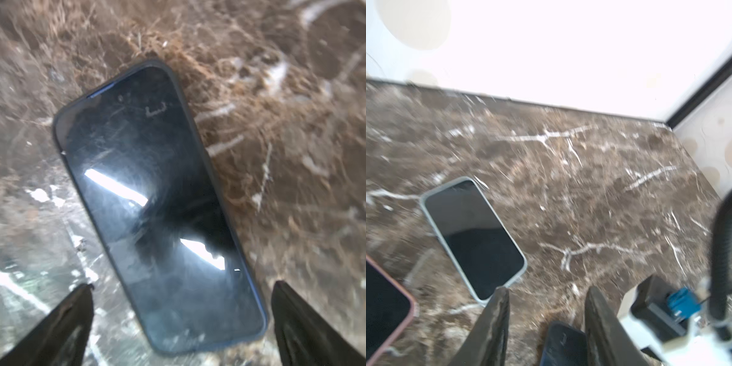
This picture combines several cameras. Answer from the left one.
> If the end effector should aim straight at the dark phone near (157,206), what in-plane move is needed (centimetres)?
Jog 1.2 cm left and 2.1 cm up.
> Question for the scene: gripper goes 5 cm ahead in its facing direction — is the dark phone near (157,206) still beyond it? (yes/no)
No
